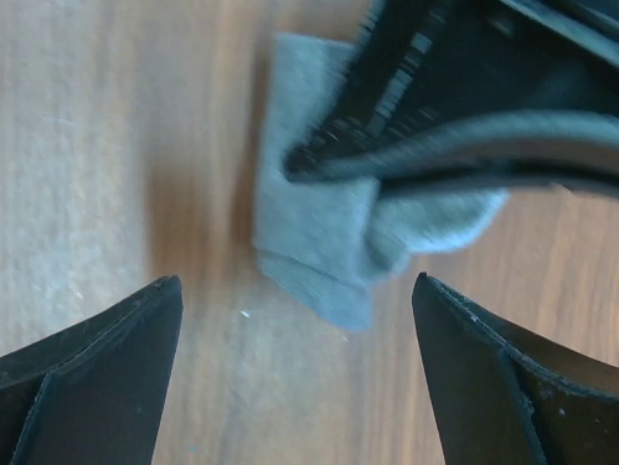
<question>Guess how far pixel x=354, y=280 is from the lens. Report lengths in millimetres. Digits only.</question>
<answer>159</answer>
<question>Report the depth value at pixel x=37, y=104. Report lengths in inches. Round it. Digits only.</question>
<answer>7</answer>
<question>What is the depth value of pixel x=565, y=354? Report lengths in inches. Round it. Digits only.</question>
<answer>3</answer>
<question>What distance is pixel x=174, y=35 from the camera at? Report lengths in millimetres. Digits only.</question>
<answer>180</answer>
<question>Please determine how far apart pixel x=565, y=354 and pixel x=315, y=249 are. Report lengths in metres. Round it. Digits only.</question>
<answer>0.08</answer>
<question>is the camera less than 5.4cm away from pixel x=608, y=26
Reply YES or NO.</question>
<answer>NO</answer>
